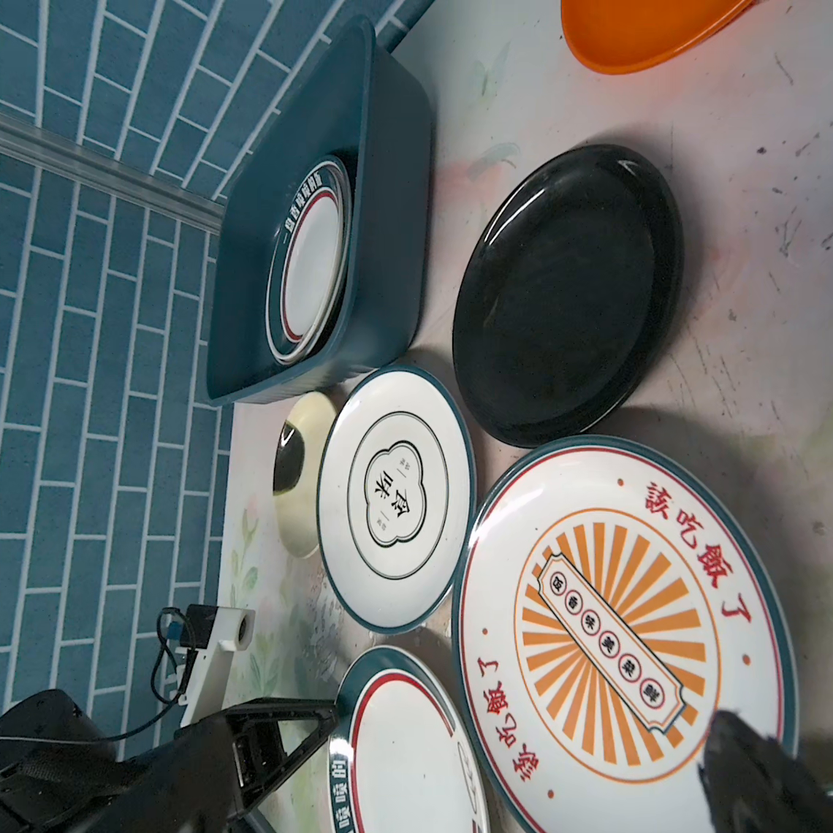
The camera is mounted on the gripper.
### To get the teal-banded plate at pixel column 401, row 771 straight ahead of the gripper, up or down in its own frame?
down

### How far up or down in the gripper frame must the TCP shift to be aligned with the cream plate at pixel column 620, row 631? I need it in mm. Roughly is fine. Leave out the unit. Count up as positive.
-81

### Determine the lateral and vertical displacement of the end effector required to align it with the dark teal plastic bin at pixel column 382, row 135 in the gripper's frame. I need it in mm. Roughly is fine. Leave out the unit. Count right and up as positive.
(-49, +121)

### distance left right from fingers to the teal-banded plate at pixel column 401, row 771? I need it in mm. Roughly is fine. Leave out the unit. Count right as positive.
-38

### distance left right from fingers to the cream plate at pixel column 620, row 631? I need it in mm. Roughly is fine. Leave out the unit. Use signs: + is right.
+76

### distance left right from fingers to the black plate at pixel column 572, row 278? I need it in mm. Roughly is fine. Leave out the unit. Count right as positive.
+66

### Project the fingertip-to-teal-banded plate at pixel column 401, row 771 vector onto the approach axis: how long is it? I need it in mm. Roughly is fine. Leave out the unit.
158

